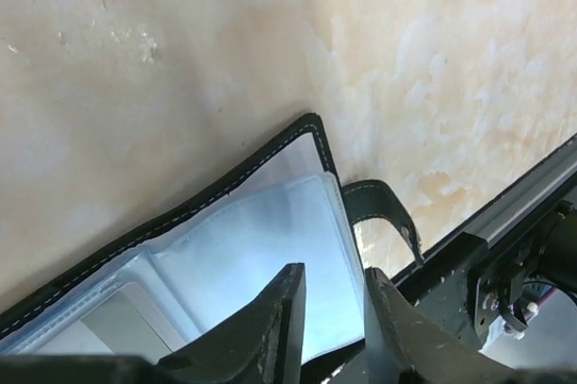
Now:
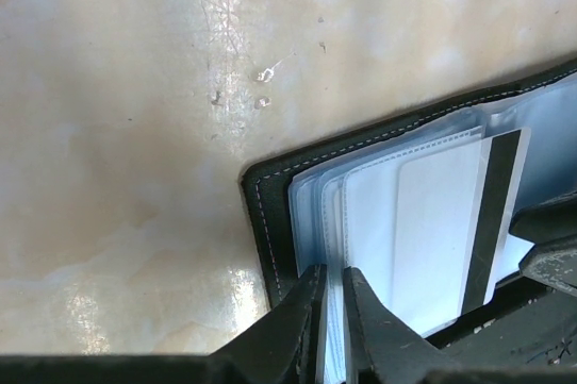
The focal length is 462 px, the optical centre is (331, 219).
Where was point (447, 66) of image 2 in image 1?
[86, 223]
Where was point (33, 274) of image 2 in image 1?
out of view
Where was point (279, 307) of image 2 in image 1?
on the gripper
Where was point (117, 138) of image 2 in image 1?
out of view
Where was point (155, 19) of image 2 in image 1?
out of view
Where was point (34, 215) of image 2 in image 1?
out of view
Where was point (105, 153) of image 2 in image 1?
out of view
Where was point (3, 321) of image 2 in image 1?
out of view
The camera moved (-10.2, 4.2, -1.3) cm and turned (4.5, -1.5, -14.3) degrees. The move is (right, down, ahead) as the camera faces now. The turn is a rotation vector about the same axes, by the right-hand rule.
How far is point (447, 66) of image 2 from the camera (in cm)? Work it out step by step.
Match in image 1: (86, 223)
Lens distortion: small
Corrected for the turn = (86, 223) rotated by (-4.5, 1.5, 14.3) degrees = (104, 200)
Parallax in x = 104 - 447 = -343 px
Pixels from centre = 104 - 331 = -227 px
Depth = (focal length * move right - pixels from centre * move ahead) / parallax = (462 * (-10.2) - (-227) * (-1.3)) / (-343) = (-4712.4 - 295.1) / (-343) = -5007.5 / (-343) = 14.6 cm
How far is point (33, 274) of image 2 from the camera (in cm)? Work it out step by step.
Match in image 1: out of view, so can't triangulate
Depth: about 10.5 cm
